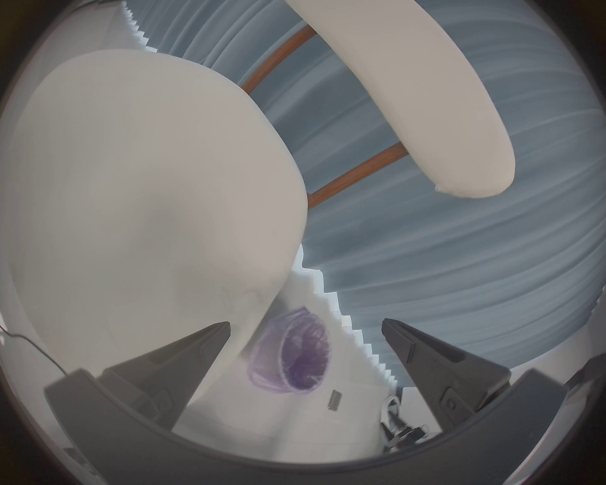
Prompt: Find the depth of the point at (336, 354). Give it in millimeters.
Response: Around 833 mm

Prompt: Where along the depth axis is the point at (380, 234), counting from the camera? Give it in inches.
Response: Around 23.3 in

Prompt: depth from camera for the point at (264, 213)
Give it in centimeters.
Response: Around 19.9 cm

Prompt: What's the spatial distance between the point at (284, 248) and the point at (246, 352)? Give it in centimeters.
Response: Around 51.5 cm

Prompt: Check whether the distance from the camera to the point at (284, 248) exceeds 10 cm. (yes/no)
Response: Yes

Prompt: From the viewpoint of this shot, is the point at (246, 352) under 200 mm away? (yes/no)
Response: No

